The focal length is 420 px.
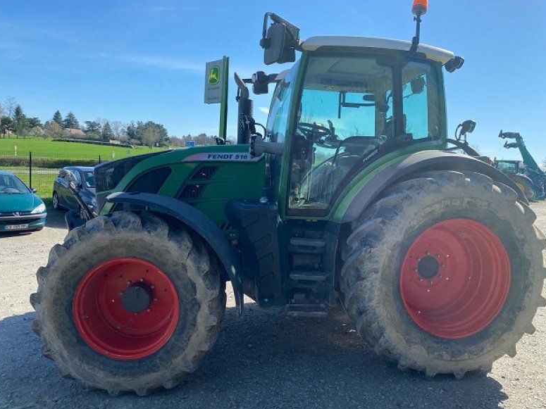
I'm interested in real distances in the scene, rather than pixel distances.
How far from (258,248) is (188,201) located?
0.81 metres

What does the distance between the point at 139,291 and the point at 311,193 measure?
5.26ft

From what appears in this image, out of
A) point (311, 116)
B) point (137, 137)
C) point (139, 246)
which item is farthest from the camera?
point (137, 137)

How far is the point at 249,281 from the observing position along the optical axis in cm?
357

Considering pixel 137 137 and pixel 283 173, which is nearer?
pixel 283 173

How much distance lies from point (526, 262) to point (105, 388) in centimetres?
328

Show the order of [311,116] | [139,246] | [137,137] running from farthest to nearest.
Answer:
[137,137]
[311,116]
[139,246]

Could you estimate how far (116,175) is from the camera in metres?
3.97

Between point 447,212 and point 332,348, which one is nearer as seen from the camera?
point 447,212

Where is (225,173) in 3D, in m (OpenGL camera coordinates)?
(-0.43, 0.28, -3.77)

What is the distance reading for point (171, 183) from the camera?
3.69 m

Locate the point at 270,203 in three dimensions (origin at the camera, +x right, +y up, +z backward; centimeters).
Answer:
(-2, 1, -364)

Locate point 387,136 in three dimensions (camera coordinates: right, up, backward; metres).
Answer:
(1.00, 0.60, -3.69)

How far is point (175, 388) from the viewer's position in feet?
10.1

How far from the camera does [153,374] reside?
2.96 metres

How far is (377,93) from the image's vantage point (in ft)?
12.3

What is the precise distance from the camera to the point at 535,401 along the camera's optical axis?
119 inches

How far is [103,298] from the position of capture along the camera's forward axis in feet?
10.8

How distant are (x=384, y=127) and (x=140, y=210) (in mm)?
2191

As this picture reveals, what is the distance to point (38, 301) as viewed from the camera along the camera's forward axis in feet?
9.90

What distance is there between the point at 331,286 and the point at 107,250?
1713mm

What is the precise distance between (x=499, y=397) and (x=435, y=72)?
268cm

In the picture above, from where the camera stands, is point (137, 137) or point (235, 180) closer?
point (235, 180)
